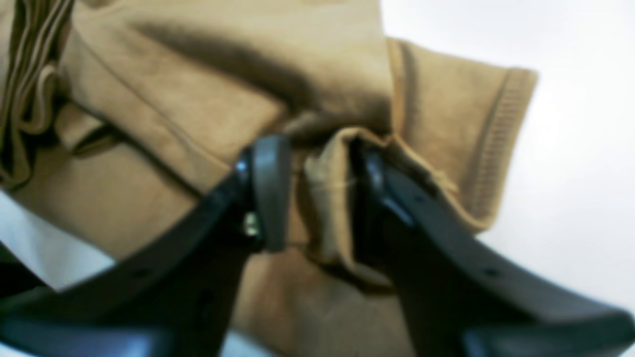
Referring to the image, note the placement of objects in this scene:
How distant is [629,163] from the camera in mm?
101

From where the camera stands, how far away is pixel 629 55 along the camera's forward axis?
10.3cm

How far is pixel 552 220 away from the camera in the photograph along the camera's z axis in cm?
10.5

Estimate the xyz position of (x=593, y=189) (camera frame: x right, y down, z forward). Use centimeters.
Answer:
(10.5, 0.4, 10.2)

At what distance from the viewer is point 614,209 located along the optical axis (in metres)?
0.101

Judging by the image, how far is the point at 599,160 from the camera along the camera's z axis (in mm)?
103

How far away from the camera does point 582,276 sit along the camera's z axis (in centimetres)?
10.2

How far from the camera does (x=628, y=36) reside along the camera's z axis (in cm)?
10.3

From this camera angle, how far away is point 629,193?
0.101m

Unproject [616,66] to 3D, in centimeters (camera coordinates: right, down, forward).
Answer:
(11.6, -4.4, 10.3)

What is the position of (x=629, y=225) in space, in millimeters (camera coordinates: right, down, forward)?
(117, 18, 100)

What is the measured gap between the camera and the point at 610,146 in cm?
10.2
